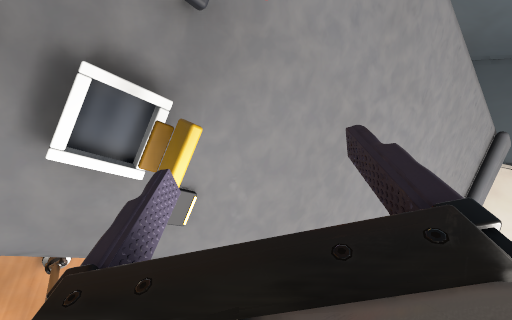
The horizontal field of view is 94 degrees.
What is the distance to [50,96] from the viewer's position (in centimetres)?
25.4

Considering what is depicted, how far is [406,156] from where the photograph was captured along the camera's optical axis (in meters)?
0.102

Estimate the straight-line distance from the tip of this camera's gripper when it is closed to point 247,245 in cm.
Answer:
9.0

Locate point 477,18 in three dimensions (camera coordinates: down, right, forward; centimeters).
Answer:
(-129.6, 202.8, 220.7)

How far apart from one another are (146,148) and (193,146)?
0.056m

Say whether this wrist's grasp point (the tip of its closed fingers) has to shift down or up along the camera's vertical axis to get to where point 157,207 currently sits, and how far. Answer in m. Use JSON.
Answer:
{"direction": "down", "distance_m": 0.024}

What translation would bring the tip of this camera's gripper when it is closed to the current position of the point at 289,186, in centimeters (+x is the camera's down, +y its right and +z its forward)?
(5.3, 6.8, 34.4)

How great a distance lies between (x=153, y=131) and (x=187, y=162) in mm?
53

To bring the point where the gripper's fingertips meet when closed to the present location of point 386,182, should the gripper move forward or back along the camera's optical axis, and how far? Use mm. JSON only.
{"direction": "back", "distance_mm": 53}

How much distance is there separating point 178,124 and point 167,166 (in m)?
0.041

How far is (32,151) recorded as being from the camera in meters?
0.258

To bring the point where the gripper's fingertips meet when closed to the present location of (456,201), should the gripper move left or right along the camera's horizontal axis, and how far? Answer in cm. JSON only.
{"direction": "right", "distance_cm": 6.1}

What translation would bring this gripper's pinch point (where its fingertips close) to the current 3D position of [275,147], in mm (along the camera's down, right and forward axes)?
(-24, 35, 294)

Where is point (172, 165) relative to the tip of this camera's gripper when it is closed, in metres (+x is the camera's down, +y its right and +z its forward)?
(0.003, -0.073, 0.056)

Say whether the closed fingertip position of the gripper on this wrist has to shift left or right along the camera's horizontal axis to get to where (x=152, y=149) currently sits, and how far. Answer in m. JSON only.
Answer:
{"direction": "left", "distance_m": 0.101}

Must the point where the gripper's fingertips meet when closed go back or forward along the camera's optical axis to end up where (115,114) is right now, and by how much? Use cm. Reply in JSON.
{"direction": "forward", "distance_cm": 11.9}

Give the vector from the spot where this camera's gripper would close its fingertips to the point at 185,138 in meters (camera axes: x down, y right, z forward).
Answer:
(-0.020, -0.061, 0.052)

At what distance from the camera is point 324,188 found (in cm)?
56.5

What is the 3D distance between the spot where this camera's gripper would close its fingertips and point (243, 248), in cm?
9.1

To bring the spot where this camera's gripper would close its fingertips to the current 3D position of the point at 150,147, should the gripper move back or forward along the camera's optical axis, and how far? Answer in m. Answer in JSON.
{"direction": "forward", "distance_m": 0.080}
